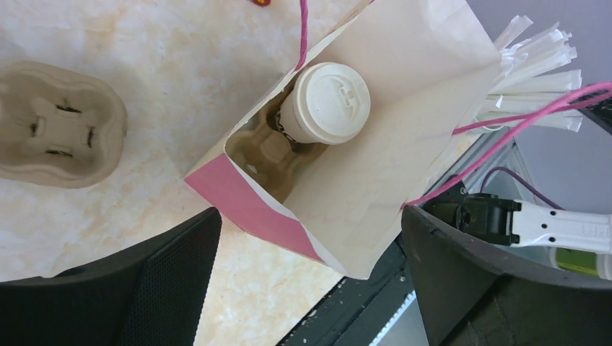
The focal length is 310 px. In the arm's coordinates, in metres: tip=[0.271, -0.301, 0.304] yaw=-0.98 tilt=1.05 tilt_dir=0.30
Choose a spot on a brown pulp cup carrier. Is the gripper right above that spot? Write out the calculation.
Brown pulp cup carrier: pixel (62, 109)
Going straight down, the gripper lands at: (275, 212)
Gap right in the picture ≈ -0.155 m
Gap up in the picture ≈ 0.101 m
Picture right, in the arm's axes = (cos(yaw), sin(yaw)) = (cos(-0.98), sin(-0.98)) = (0.557, -0.830)
Picture up, in the arm's axes = (-sin(yaw), cos(yaw)) = (0.830, 0.557)
Move = gap right × picture right + gap up × picture up = -0.155 × (0.557, -0.830) + 0.101 × (0.830, 0.557) = (-0.003, 0.185) m
Goal = tip + move = (0.271, -0.301) + (-0.003, 0.185) = (0.268, -0.116) m
Length of the move = √((-0.003)² + 0.185²) = 0.185 m
Lined up (within 0.02 m)? 0.185 ≥ 0.02, so no
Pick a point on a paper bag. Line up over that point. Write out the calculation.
Paper bag: pixel (415, 45)
Going straight down, the gripper lands at: (275, 212)
Gap right in the picture ≈ 0.134 m
Gap up in the picture ≈ 0.149 m
Picture right, in the arm's axes = (cos(yaw), sin(yaw)) = (cos(-0.98), sin(-0.98)) = (0.557, -0.830)
Picture up, in the arm's axes = (-sin(yaw), cos(yaw)) = (0.830, 0.557)
Move = gap right × picture right + gap up × picture up = 0.134 × (0.557, -0.830) + 0.149 × (0.830, 0.557) = (0.198, -0.028) m
Goal = tip + move = (0.271, -0.301) + (0.198, -0.028) = (0.469, -0.329) m
Length of the move = √(0.198² + (-0.028)²) = 0.200 m
Already lined up (within 0.02 m)? 0.200 ≥ 0.02, so no
